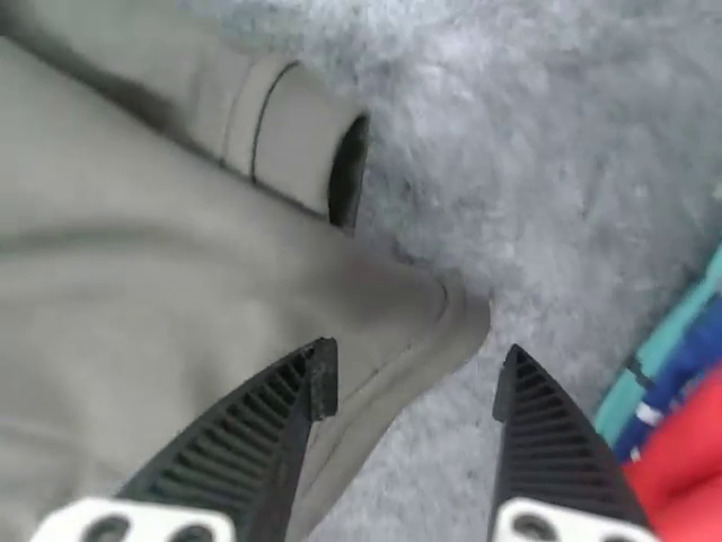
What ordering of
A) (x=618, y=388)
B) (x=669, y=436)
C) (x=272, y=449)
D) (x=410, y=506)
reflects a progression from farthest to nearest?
(x=410, y=506) > (x=618, y=388) > (x=669, y=436) > (x=272, y=449)

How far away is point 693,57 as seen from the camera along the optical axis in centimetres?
13.5

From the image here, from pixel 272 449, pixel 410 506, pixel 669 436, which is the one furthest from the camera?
pixel 410 506

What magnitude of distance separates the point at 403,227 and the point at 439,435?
75 mm

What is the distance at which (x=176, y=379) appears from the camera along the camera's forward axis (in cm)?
16.7

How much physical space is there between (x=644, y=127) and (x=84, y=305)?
17.2cm

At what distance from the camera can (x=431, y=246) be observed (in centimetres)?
15.3

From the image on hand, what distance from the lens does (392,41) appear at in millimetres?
134

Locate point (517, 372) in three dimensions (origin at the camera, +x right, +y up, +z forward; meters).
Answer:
(0.032, -0.022, 0.113)

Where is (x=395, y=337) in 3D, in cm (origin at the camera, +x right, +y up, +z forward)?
(0.7, -2.0, 15.8)

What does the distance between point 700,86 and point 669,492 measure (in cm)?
10.8

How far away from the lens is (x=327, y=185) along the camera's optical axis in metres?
0.143

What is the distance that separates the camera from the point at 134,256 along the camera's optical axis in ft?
0.489

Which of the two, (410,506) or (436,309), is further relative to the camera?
(410,506)

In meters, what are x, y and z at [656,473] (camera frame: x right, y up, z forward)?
(0.076, -0.054, 0.137)

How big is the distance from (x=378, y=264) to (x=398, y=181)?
25 mm

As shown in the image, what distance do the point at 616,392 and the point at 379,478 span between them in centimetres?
8.6

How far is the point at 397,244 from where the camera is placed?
0.501 feet

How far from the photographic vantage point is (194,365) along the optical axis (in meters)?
0.165

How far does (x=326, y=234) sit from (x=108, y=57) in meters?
0.074

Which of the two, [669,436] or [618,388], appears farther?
[618,388]

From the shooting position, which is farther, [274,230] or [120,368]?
[120,368]

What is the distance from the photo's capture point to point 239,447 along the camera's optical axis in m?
0.091
